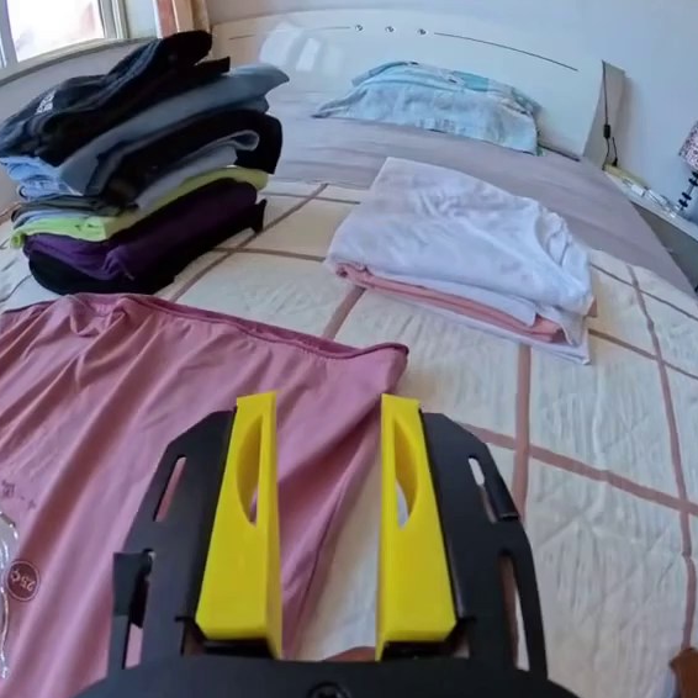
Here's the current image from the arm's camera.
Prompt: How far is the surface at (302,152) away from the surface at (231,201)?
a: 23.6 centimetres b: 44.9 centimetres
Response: b

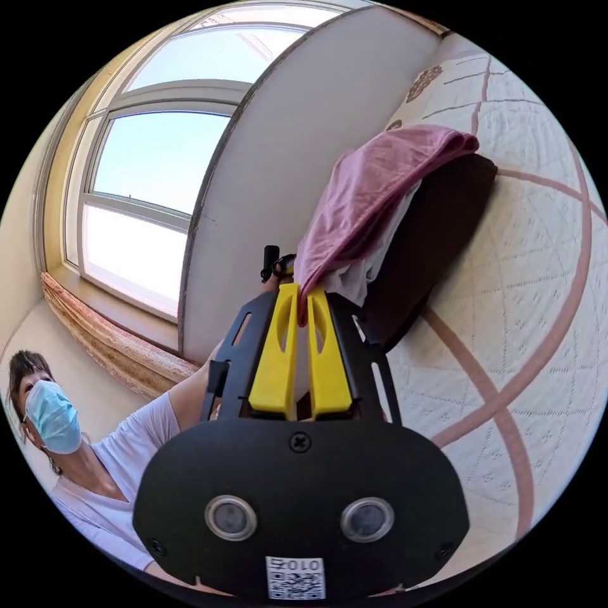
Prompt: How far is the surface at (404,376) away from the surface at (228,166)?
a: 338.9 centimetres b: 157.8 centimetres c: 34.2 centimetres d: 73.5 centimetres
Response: d

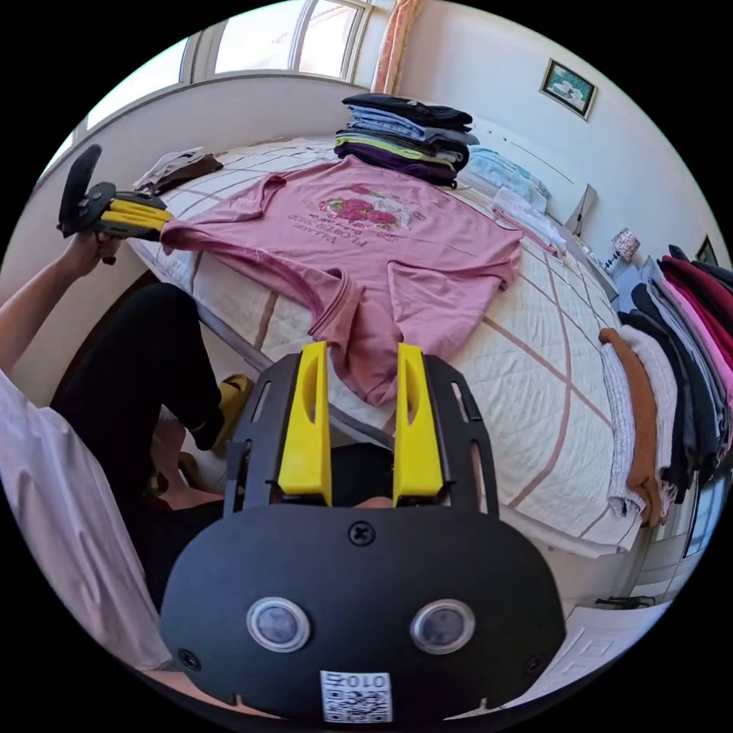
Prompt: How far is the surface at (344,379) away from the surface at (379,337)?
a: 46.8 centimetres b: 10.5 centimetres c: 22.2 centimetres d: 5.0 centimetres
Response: d

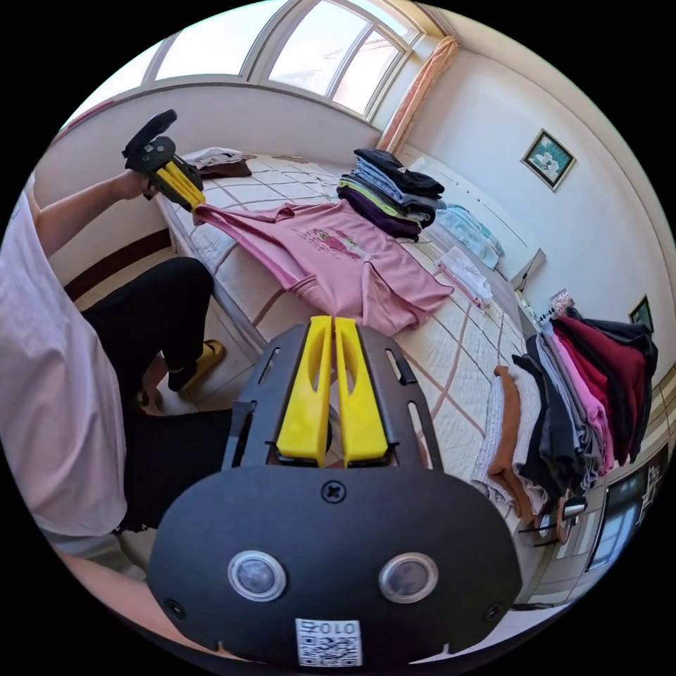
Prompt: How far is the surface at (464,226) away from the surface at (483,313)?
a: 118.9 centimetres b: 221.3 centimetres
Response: a

